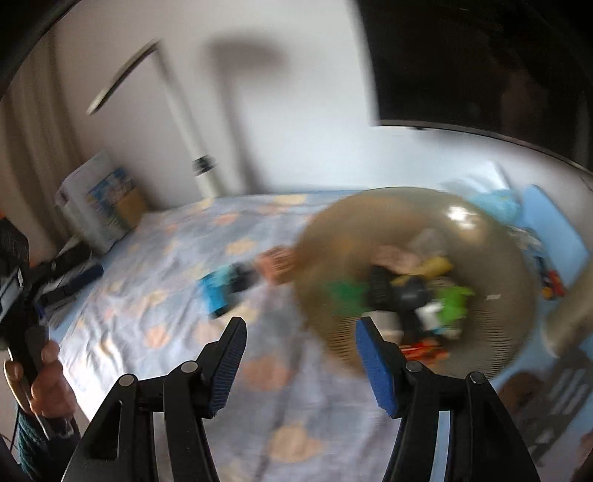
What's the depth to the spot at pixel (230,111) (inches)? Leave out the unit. 15.2
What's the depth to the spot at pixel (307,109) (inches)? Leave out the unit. 14.0
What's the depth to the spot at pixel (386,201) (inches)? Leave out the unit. 11.7
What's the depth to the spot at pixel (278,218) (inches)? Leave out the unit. 16.8
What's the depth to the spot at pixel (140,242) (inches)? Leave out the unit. 20.8
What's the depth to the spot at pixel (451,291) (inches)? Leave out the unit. 7.7
